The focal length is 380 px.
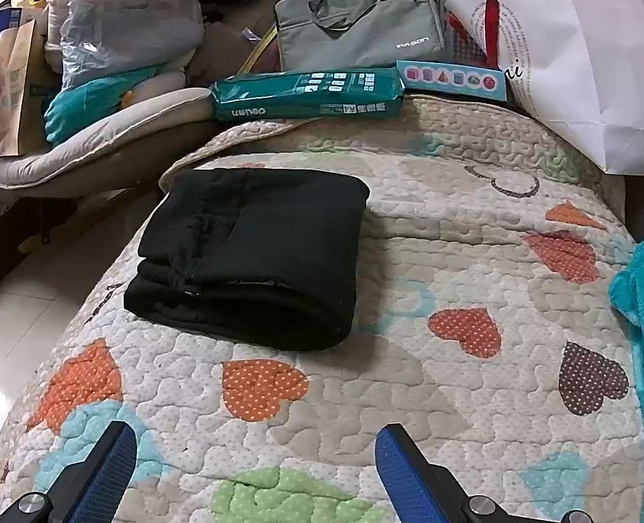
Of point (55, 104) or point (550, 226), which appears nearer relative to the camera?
point (550, 226)

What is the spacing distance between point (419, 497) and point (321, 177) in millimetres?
318

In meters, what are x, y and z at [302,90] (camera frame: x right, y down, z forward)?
(-0.023, -0.290, 0.590)

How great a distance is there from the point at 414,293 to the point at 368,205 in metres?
0.123

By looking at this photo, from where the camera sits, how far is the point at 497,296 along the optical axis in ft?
1.068

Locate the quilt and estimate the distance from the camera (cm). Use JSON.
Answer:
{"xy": [444, 393], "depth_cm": 24.8}

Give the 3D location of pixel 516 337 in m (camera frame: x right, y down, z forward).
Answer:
(0.168, 0.056, 0.286)

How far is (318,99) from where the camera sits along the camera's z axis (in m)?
0.585

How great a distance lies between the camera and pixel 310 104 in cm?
59.2

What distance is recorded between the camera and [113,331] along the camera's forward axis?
0.946ft

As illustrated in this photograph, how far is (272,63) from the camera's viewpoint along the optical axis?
0.825 m

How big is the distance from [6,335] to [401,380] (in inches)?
40.69

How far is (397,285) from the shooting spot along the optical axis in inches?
13.36

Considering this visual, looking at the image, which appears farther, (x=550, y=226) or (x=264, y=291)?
(x=550, y=226)

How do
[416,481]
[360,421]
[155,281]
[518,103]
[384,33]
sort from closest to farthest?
[416,481], [360,421], [155,281], [518,103], [384,33]

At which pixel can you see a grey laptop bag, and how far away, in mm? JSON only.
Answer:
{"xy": [357, 27], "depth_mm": 731}

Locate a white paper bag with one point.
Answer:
(584, 63)

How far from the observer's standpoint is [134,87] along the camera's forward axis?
668mm

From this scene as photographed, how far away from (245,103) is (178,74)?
1.039ft

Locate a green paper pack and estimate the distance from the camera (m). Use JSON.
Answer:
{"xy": [310, 93], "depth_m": 0.585}

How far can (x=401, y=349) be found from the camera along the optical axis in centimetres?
28.1
